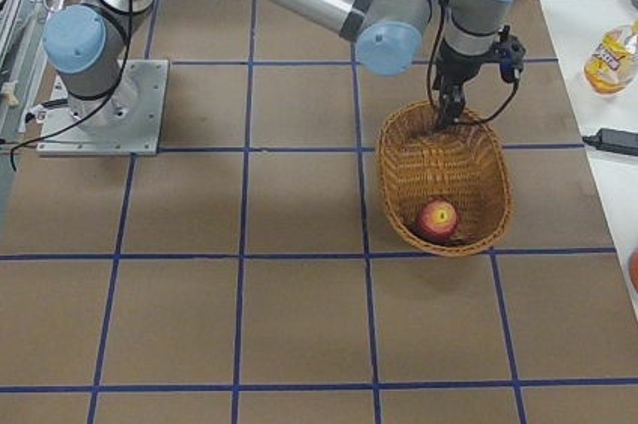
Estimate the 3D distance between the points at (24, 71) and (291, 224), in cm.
175.1
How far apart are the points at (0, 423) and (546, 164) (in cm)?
112.3
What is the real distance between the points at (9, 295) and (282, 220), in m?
0.524
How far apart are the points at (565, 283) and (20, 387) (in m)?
0.986
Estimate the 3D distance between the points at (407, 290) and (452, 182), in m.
0.244
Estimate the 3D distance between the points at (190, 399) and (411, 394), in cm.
37.3
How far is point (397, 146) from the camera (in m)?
1.151
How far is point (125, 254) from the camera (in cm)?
106.7
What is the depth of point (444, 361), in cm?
96.4
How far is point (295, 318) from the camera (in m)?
1.004
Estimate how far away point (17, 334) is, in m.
0.992
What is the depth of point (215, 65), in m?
1.297
